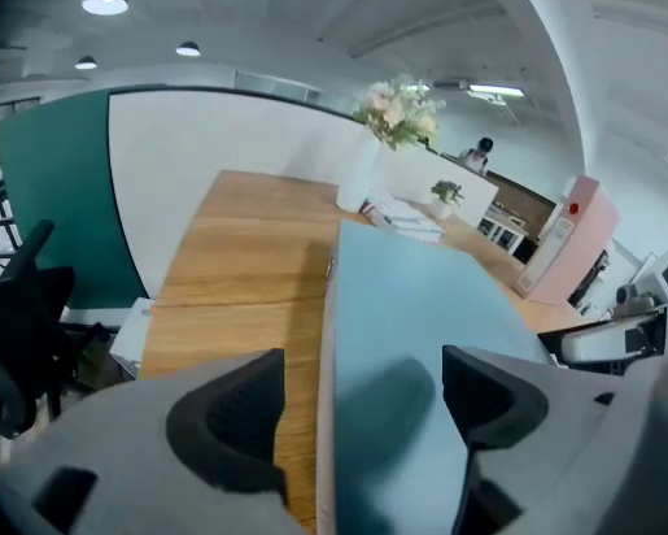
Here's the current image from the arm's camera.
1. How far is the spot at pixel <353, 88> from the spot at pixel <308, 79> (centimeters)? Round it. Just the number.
128
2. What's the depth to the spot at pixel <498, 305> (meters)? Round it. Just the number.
0.14
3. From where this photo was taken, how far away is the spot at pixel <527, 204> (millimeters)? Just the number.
2867
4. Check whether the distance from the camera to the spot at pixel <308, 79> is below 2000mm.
no
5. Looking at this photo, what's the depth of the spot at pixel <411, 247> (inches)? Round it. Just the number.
7
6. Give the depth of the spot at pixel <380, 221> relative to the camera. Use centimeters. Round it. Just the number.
41
